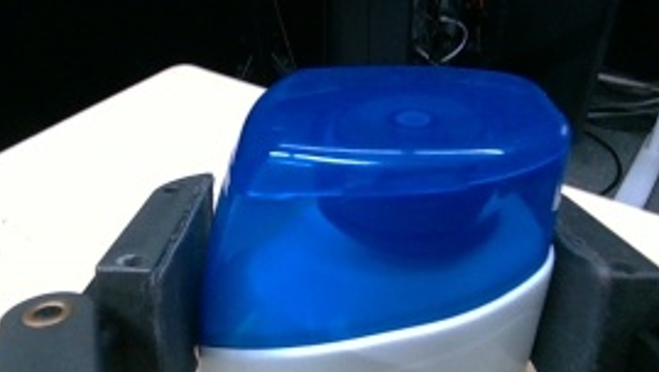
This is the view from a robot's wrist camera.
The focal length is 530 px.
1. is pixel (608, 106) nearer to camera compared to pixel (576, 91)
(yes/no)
no
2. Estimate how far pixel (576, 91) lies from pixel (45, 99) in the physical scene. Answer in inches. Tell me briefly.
approx 49.9 in
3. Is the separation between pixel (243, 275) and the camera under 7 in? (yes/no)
yes
